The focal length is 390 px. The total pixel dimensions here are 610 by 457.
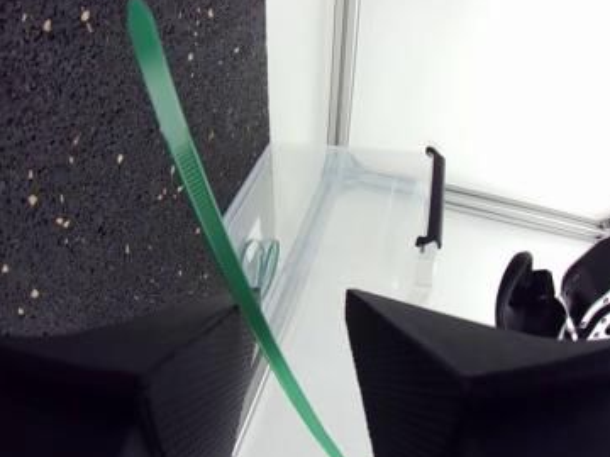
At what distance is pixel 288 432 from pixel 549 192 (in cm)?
74.9

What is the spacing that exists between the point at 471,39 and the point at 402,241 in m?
0.511

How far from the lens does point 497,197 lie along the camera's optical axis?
818 mm

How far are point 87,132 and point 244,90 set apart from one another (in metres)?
0.180

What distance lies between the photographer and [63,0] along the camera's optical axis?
111 millimetres

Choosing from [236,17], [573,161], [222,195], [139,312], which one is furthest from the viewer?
[573,161]

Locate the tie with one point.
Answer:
[180,132]

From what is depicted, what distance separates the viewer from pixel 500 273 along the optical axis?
0.734 meters

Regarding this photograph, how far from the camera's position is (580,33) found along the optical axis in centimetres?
50.0

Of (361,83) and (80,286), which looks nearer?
(80,286)

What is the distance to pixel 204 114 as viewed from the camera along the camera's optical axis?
0.255 metres

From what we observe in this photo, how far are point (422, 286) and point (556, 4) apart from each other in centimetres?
60.0

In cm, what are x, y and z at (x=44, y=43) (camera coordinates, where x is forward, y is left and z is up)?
(11.1, 10.1, 6.9)

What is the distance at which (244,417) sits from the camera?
504 mm

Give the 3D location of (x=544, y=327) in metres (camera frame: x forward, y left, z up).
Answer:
(0.245, -0.181, -0.079)

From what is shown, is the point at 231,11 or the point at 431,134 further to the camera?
the point at 431,134

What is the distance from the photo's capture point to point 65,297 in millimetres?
160

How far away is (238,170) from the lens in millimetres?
342
